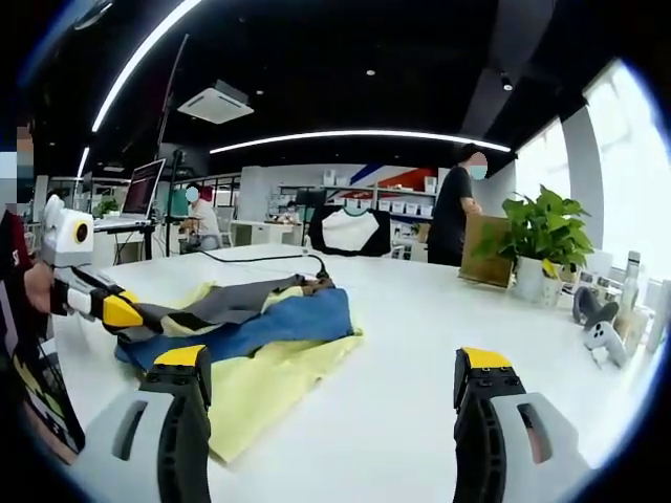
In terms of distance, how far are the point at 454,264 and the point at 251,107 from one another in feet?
11.307

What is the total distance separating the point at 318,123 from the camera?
12.016 feet

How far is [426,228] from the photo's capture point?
2.962 metres

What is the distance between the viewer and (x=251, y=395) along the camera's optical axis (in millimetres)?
146

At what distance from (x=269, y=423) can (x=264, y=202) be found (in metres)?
6.351

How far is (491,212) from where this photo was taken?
13.473ft

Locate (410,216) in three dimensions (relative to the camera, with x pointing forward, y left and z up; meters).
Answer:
(4.728, -1.725, 0.766)

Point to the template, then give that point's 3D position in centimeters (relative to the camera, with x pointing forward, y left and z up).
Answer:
(353,228), at (122.2, -11.2, 11.9)

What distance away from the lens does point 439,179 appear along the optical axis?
4.568 m

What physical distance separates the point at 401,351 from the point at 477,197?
17.822 feet

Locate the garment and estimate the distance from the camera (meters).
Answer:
[278, 320], 0.290 meters

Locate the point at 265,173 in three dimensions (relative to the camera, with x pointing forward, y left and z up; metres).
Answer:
(5.964, 1.975, 2.245)

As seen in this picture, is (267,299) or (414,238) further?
(414,238)

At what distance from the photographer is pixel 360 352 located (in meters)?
0.254

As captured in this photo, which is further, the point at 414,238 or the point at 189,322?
the point at 414,238

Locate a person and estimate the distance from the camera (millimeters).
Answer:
(456, 210), 1353 millimeters

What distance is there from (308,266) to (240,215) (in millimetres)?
6252

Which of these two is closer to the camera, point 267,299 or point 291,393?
point 291,393

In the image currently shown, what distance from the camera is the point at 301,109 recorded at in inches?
124.45

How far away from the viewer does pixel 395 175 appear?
16.366 feet
